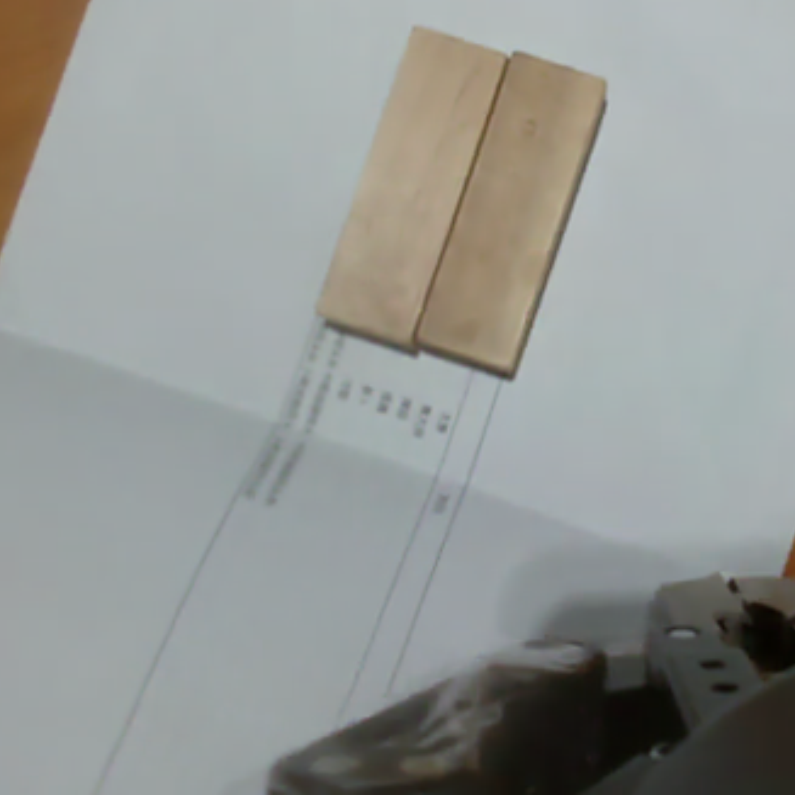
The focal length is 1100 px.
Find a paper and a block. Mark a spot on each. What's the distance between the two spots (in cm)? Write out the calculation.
Paper: at (198, 516), depth ≈ 27.4 cm
Block: at (453, 69), depth ≈ 26.7 cm
Offset across the image ≈ 12.7 cm
Depth offset = 27.4 − 26.7 = 0.7 cm
Straight-line distance = √(offset across the image² + depth offset²) = √(12.7² + 0.7²) = 12.7 cm
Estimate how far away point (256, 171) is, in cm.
28.0
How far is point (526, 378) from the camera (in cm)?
27.6
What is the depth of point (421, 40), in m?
0.268
